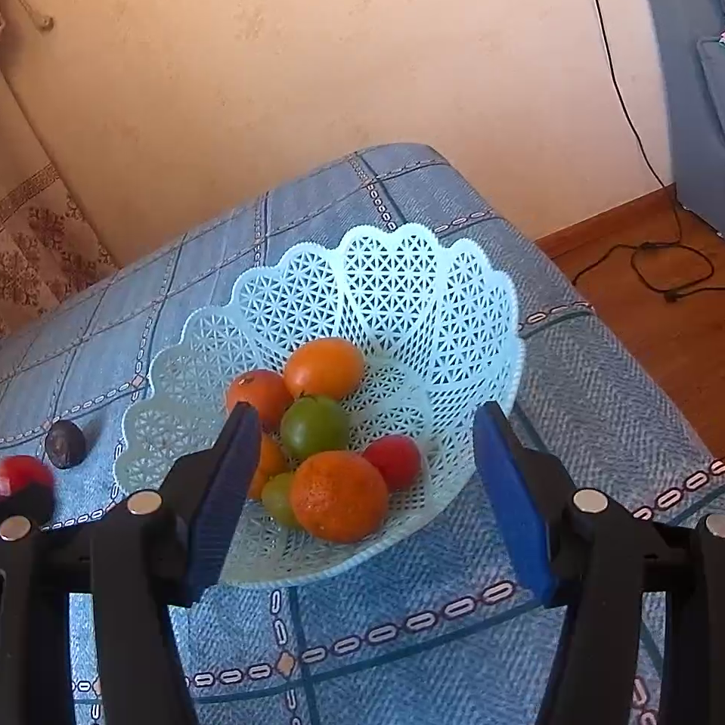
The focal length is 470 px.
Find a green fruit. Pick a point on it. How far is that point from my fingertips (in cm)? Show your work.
Where the fingertips would meet: at (366, 424), depth ≈ 12.9 cm
Green fruit: at (315, 422), depth ≈ 21.5 cm
Forward = object depth − fingertip depth = 21.5 − 12.9 = 8.6 cm
Right of the fingertips ≈ -2.4 cm
Down from the fingertips ≈ 2.4 cm
Straight-line distance = √(forward² + right² + down²) = √(8.6² + (-2.4)² + 2.4²) = 9.2 cm
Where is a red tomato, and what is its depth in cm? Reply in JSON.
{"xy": [395, 456], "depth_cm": 19.2}
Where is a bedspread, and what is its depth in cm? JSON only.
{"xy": [399, 668], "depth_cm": 13.5}
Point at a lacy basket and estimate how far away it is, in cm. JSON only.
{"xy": [433, 317], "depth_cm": 25.6}
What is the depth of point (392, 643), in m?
0.14
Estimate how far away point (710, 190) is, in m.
1.11
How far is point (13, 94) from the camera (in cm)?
88.6
